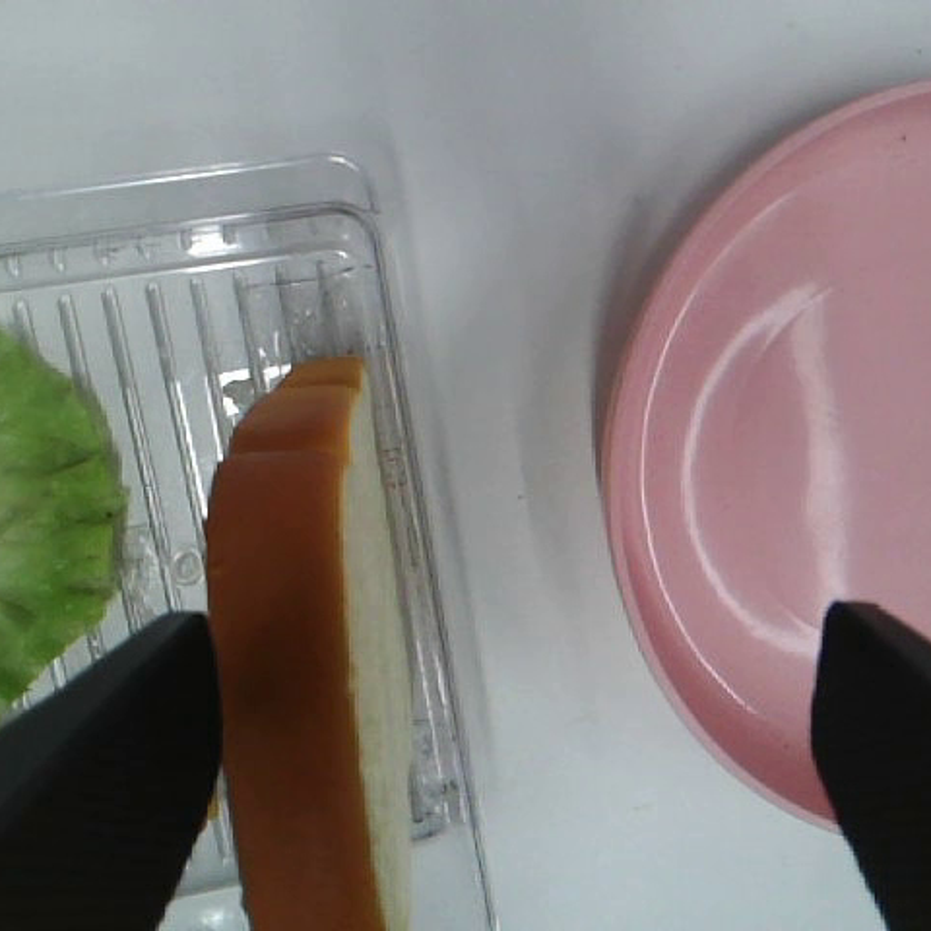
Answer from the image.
Is the plate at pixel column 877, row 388 to your left, gripper-wise? -> Nope.
Moving forward 30 cm along where it's aimed, does the hand stay short of the plate? -> Nope.
